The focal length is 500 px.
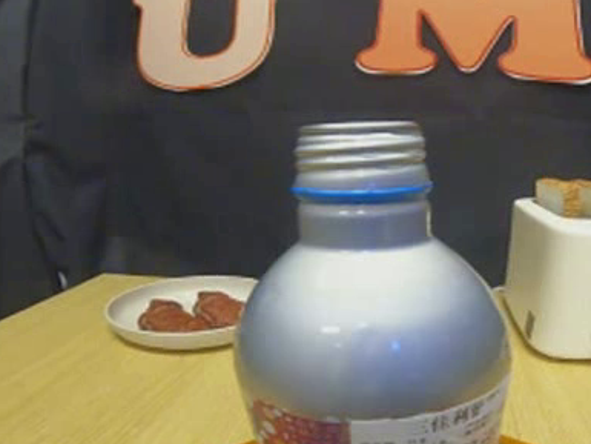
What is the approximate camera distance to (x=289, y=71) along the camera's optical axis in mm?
876

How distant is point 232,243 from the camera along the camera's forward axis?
3.186 feet

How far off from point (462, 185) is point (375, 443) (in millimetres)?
771

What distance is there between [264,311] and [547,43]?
0.81m

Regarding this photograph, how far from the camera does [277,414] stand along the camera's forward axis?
0.10 m

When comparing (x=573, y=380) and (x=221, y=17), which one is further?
(x=221, y=17)

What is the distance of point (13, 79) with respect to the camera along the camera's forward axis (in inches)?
37.76

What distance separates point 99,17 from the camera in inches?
38.32

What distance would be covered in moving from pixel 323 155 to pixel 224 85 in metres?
0.88

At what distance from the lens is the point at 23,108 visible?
3.289ft

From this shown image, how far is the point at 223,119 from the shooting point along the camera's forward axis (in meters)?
0.94

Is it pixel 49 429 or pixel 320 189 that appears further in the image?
pixel 49 429

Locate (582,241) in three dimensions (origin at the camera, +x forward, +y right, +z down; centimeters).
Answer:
(40.4, 25.9, 1.6)

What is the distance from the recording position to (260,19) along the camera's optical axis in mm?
875

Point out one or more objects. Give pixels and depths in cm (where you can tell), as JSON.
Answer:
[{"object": "white plate", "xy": [126, 326]}, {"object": "white toaster", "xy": [590, 280], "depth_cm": 40.5}, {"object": "wooden table", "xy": [14, 418], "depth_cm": 34.7}, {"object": "silver bottle", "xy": [369, 341], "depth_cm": 9.4}]

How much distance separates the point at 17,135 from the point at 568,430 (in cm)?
114.1

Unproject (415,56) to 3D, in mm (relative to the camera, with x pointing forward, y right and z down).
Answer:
(792, 192, -326)

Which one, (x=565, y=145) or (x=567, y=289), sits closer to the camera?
(x=567, y=289)
